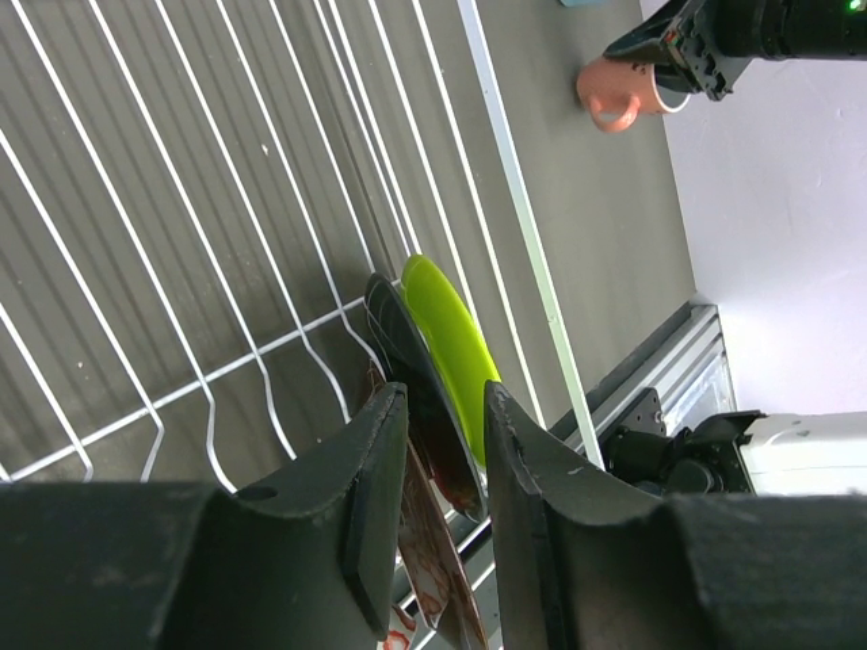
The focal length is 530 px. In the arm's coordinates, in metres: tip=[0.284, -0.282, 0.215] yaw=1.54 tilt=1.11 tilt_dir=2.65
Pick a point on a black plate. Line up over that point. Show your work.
Black plate: at (398, 344)
Where the gripper would land: (217, 376)
Offset right in the image ≈ 0.050 m
Offset up in the image ≈ 0.017 m
Image right, in the arm's axes = (cos(yaw), sin(yaw)) = (cos(1.54), sin(1.54)) = (0.031, 1.000)
Image up, in the arm's axes = (-sin(yaw), cos(yaw)) = (-1.000, 0.031)
Move = offset right * image right + offset up * image up = 0.050 * (0.031, 1.000) + 0.017 * (-1.000, 0.031) = (-0.015, 0.051) m
Goal = tip + move = (0.284, -0.282) + (-0.015, 0.051) = (0.269, -0.231) m
Length of the move = sqrt((-0.015)^2 + 0.051^2) = 0.053 m
Lined up before moving (within 0.02 m)? 0.053 >= 0.02, so no
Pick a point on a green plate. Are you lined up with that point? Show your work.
Green plate: at (465, 364)
Where the gripper would land: (217, 376)
Offset right in the image ≈ 0.078 m
Offset up in the image ≈ 0.006 m
Image right, in the arm's axes = (cos(yaw), sin(yaw)) = (cos(1.54), sin(1.54)) = (0.031, 1.000)
Image up, in the arm's axes = (-sin(yaw), cos(yaw)) = (-1.000, 0.031)
Move = offset right * image right + offset up * image up = 0.078 * (0.031, 1.000) + 0.006 * (-1.000, 0.031) = (-0.004, 0.078) m
Goal = tip + move = (0.284, -0.282) + (-0.004, 0.078) = (0.280, -0.204) m
Length of the move = sqrt((-0.004)^2 + 0.078^2) = 0.078 m
Lined up (within 0.02 m)? 0.078 >= 0.02, so no
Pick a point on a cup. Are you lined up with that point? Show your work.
Cup: at (618, 91)
Where the gripper would land: (217, 376)
Offset right in the image ≈ 0.322 m
Offset up in the image ≈ 0.250 m
Image right, in the arm's axes = (cos(yaw), sin(yaw)) = (cos(1.54), sin(1.54)) = (0.031, 1.000)
Image up, in the arm's axes = (-sin(yaw), cos(yaw)) = (-1.000, 0.031)
Move = offset right * image right + offset up * image up = 0.322 * (0.031, 1.000) + 0.250 * (-1.000, 0.031) = (-0.240, 0.330) m
Goal = tip + move = (0.284, -0.282) + (-0.240, 0.330) = (0.044, 0.048) m
Length of the move = sqrt((-0.240)^2 + 0.330^2) = 0.408 m
Lined up (within 0.02 m)? 0.408 >= 0.02, so no
